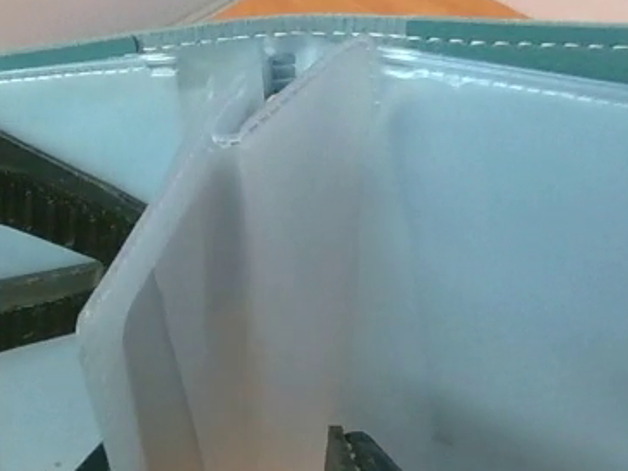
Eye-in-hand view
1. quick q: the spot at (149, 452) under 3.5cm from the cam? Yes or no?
No
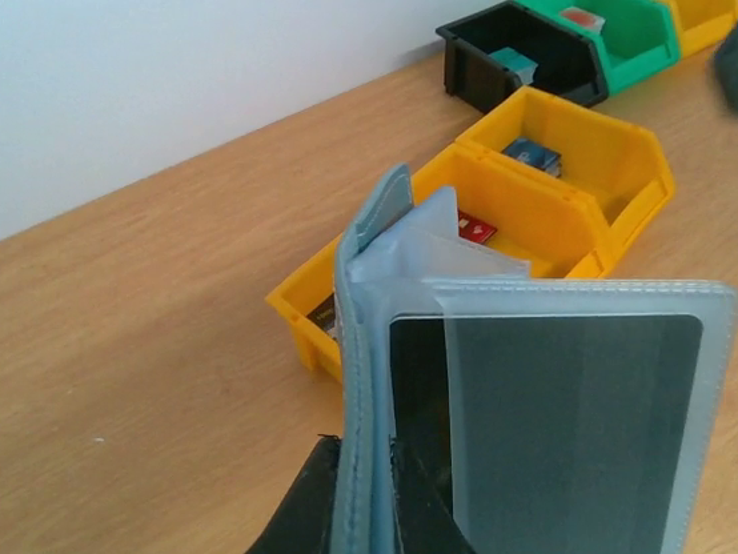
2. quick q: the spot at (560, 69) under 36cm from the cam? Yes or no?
No
